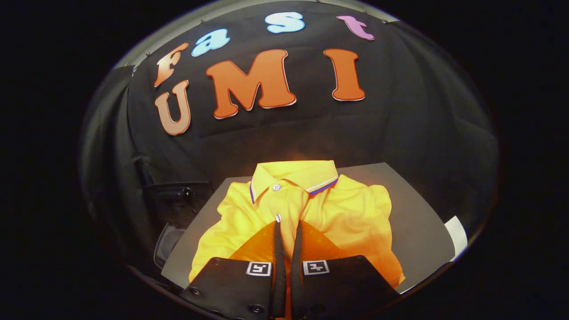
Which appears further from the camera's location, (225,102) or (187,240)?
(225,102)

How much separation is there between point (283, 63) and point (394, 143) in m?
0.72

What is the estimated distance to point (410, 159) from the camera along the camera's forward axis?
662mm

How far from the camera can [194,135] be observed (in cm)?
61.2

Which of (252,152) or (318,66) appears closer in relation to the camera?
(318,66)

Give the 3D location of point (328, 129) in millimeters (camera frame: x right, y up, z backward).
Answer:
(178, 168, -605)

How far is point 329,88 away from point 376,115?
0.27 meters

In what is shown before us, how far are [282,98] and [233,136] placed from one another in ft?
0.98

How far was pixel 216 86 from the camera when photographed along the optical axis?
491 mm

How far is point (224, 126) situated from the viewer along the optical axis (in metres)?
0.60

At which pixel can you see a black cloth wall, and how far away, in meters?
(400, 124), 0.568 meters

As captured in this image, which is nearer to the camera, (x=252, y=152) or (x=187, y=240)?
(x=187, y=240)

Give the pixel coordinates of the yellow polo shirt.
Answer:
[351, 214]

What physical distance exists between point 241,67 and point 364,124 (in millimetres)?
631

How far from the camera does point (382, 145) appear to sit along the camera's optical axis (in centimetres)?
63.4

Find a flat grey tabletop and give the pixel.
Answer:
[413, 214]

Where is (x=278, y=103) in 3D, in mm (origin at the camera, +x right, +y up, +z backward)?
(-44, 278, -550)

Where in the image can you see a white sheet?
[458, 235]

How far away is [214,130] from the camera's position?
0.60 meters

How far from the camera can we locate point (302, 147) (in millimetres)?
651

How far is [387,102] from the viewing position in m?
0.52
